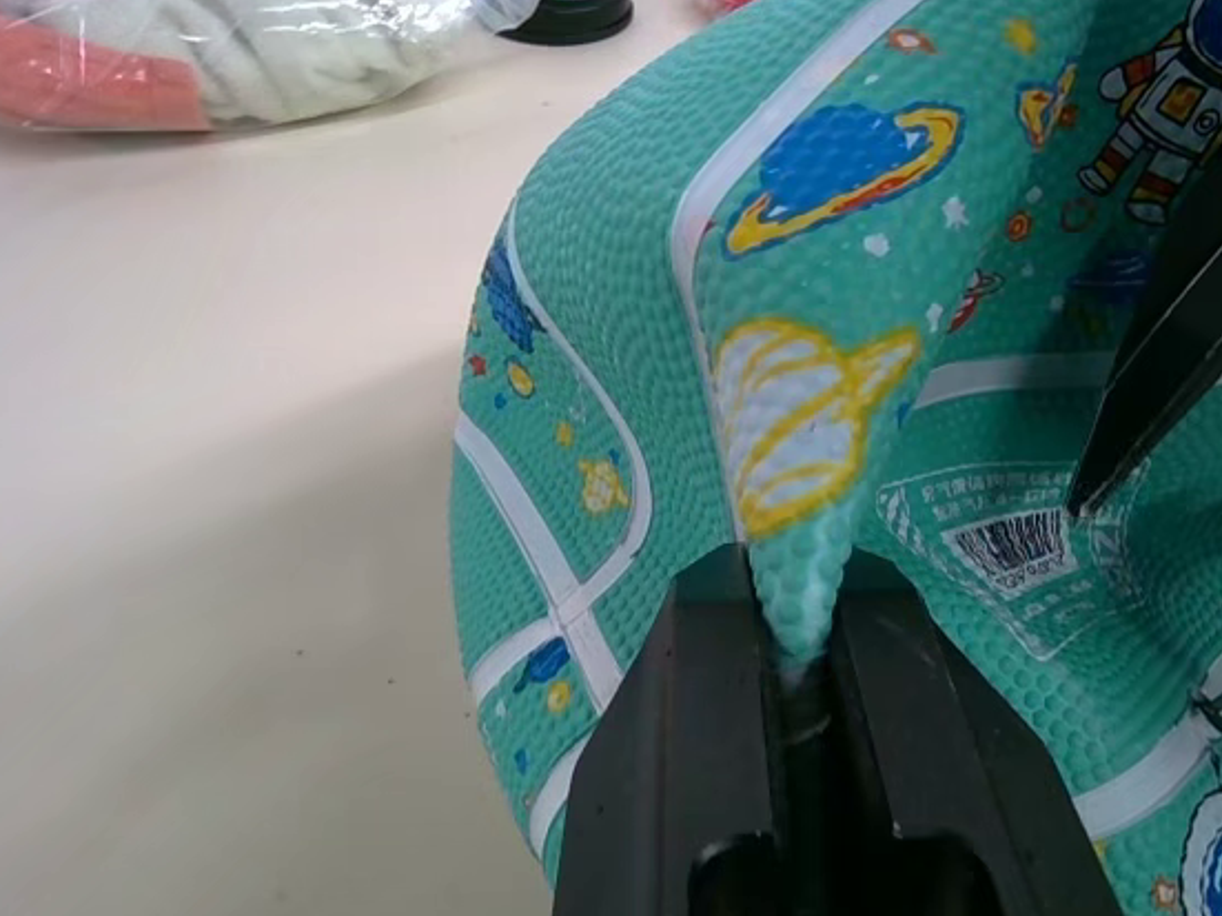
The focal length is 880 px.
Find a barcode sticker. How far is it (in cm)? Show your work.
Position in the image: (1023, 553)
Edge pixels: (1001, 517), (1024, 592)
Span in the image = √((1024 - 1001)² + (592 - 517)²) = 78 px
True span ≈ 1.3 cm
Depth = focal length × true span / span in the image = 880 × 1.3 / 78 = 14.7 cm
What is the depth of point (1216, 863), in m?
0.118
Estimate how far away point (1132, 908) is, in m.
0.108
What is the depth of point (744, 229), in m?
0.086
